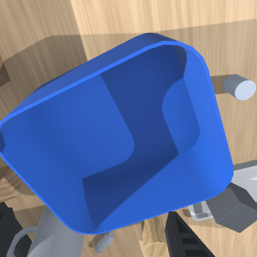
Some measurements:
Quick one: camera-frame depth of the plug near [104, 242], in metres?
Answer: 0.361 m
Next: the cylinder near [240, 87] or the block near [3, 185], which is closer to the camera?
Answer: the cylinder
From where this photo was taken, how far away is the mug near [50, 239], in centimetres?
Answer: 27.3 cm
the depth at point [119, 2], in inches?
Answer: 7.9 in
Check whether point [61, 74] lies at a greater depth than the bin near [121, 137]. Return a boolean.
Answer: false
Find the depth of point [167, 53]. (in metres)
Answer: 0.225 m
